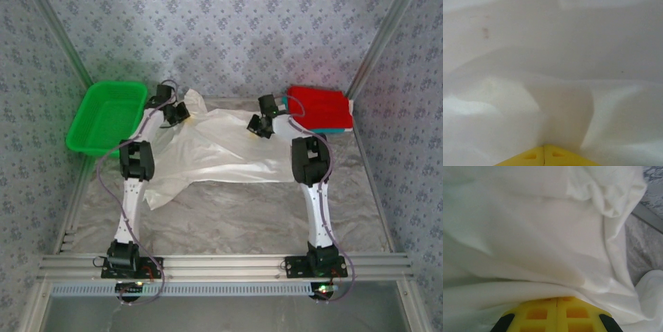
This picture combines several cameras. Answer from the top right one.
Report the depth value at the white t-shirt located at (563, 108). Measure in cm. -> 9.3 cm
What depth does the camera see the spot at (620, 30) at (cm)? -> 7.8 cm
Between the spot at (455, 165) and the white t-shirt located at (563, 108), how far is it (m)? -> 0.087 m
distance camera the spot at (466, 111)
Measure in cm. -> 11.6 cm
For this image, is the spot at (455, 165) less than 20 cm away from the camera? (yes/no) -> yes
